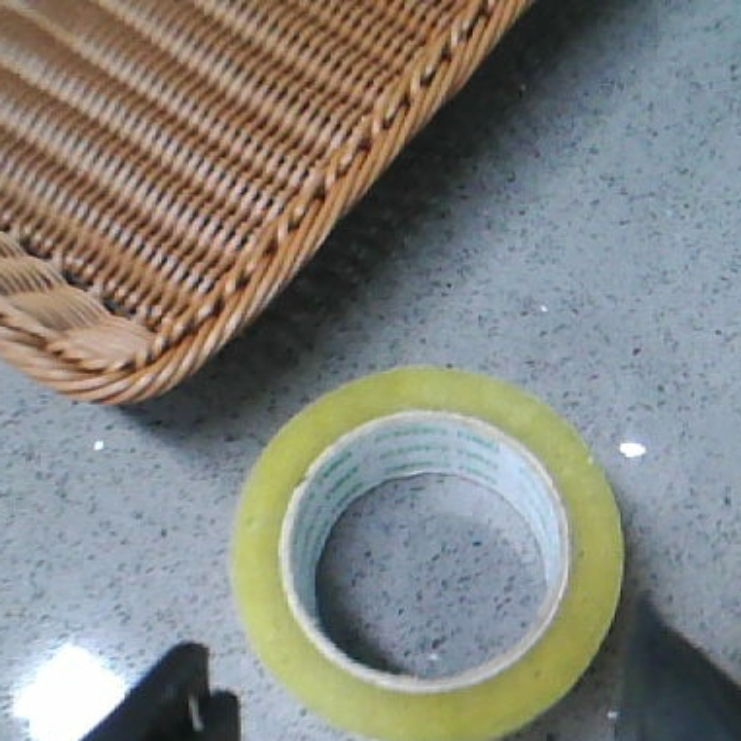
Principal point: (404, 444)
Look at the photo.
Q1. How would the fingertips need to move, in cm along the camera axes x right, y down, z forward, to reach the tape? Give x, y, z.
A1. 0.1, -3.9, 16.8

